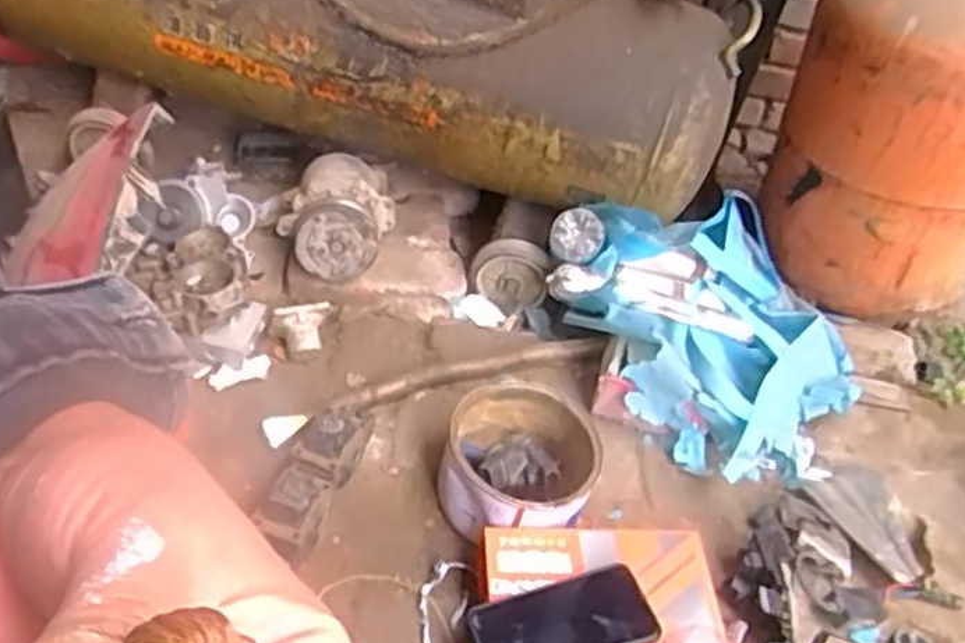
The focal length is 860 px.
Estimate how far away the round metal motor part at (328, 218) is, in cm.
109.3
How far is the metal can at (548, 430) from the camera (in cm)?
87.1
